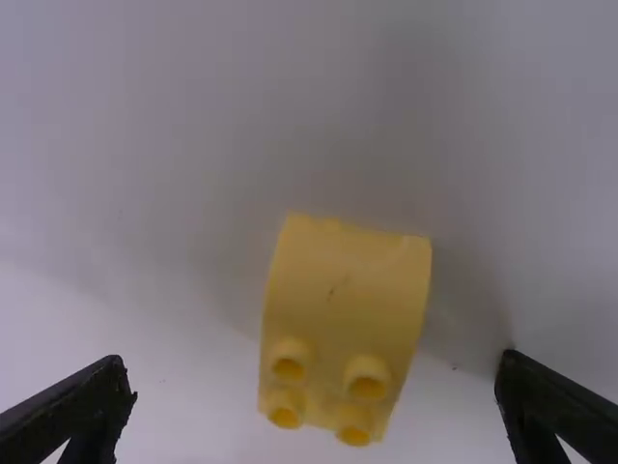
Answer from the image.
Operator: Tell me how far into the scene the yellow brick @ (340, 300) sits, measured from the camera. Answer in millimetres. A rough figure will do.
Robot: About 75 mm from the camera.
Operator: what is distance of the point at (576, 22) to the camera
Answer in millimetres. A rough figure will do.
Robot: 60 mm.
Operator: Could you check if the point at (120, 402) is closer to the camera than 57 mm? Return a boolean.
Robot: false
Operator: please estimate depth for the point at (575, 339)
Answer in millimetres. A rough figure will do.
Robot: The camera is 89 mm from the point at (575, 339).
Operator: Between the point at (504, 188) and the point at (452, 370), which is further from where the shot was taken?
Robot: Probably the point at (452, 370).
